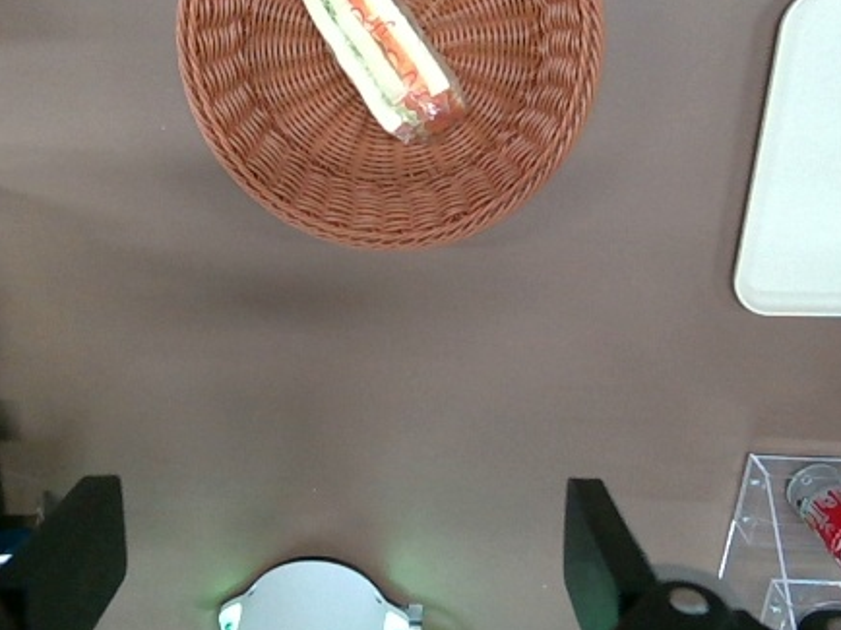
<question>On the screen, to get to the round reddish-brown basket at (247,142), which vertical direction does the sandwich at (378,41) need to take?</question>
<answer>Down.</answer>
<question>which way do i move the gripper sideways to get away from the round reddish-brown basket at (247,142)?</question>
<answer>Right.</answer>
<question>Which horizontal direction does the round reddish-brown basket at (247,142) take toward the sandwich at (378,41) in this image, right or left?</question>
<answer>Right.</answer>
